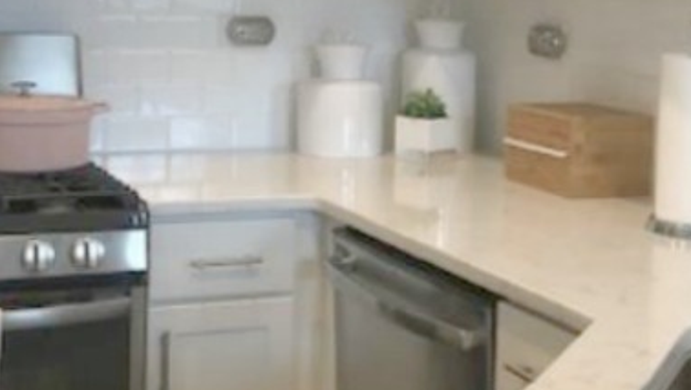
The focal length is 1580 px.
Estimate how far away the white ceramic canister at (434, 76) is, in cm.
349.4
